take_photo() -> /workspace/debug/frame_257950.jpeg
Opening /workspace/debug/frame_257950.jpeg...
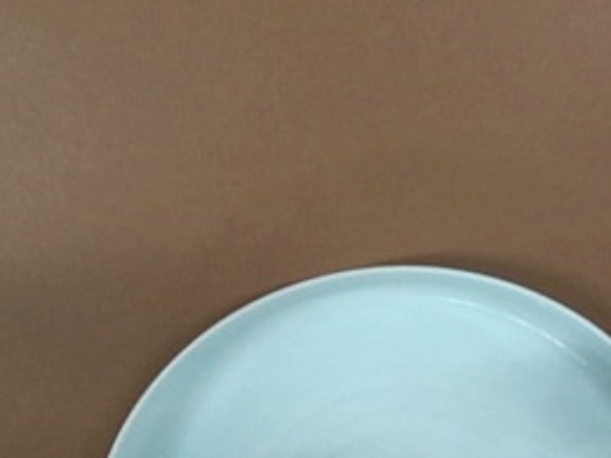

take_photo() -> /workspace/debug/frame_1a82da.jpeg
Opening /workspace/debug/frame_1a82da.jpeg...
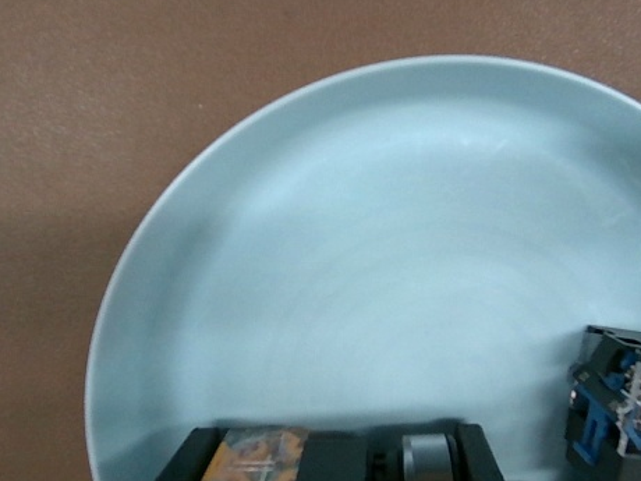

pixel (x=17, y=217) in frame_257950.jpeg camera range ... 11 inches.
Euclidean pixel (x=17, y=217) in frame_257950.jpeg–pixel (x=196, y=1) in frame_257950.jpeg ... 3 inches.
